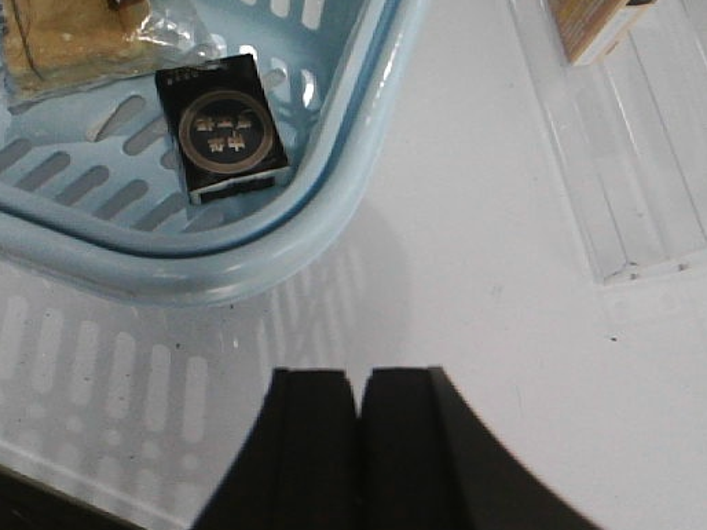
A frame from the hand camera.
What distance is pixel (242, 150) from the camera at? Tell me briefly.
Looks like 35.7 cm.
How far from the camera would you say pixel (318, 377) is? Tell me briefly.
Close to 11.2 cm.
From this vantage point, how far off is the tissue at (223, 128)? Tell me briefly.
35.9 cm or so.
From the camera's point of view, which is nearer: pixel (88, 3) or pixel (615, 88)? Tell me briefly.
Pixel (88, 3) is nearer the lens.
Looking at this photo, would you say pixel (257, 518) is nearer to the camera than pixel (376, 241)?
Yes
Is pixel (592, 359) out past 21 cm from the camera?
Yes
Taking depth into account, what's the distance between the tissue at (223, 128) and pixel (242, 150)? Tell me briefly.
Somewhere around 1.6 cm.
